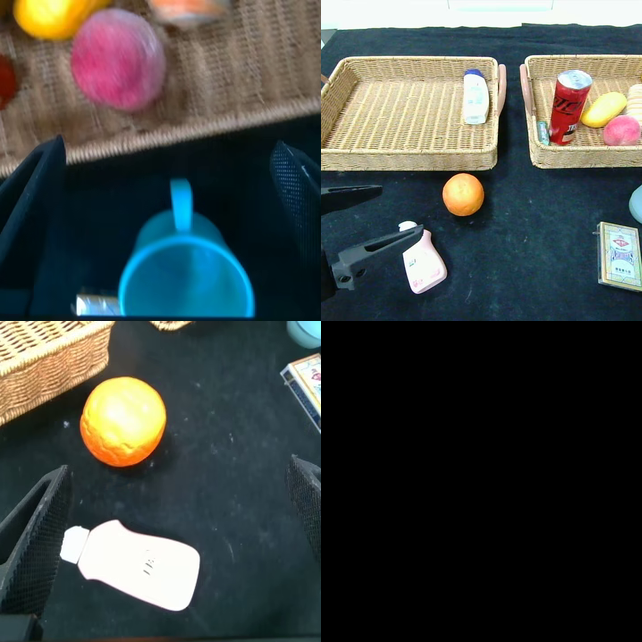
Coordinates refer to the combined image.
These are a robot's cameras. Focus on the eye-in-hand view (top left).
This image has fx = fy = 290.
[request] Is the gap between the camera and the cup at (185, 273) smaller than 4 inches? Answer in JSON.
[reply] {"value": false}
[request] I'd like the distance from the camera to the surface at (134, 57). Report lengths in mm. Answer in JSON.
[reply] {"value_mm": 180}
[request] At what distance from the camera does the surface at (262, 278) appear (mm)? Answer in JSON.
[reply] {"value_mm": 261}
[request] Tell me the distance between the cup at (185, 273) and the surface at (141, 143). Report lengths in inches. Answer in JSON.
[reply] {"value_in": 4.3}
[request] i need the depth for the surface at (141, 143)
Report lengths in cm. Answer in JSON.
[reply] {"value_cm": 19.0}
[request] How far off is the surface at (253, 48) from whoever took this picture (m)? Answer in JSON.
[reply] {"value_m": 0.243}
